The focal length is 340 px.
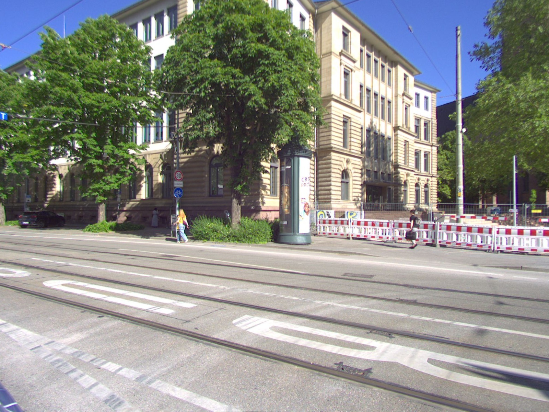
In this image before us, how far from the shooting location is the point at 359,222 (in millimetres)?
18735

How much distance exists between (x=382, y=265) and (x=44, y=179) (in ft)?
137

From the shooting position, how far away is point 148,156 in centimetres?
2929

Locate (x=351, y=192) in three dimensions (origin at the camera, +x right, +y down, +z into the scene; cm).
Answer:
(732, -122, 3308)

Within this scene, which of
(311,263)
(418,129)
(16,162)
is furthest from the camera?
(418,129)

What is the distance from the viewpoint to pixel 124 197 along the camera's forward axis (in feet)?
101

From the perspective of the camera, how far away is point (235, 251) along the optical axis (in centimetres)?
1361

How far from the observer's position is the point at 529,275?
8.93m

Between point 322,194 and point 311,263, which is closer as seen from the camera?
point 311,263

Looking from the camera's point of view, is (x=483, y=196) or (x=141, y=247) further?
(x=483, y=196)

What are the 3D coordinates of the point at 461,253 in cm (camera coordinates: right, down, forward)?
(727, 181, 1385)

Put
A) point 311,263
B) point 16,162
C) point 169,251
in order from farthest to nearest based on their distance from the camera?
1. point 16,162
2. point 169,251
3. point 311,263

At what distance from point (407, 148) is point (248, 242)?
113 ft

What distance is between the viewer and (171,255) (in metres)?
11.8

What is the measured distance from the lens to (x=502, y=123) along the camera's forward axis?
2375 cm

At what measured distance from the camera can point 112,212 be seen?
31.5 metres

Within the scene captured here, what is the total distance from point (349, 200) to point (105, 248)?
23.9m

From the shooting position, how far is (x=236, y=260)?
10680 millimetres

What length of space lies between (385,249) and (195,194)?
15.8 m

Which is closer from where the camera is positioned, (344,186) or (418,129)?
(344,186)

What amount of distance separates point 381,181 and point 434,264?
2984cm

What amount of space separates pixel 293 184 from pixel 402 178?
30.6m

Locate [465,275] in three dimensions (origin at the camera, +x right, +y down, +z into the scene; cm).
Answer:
(463, 163, 861)
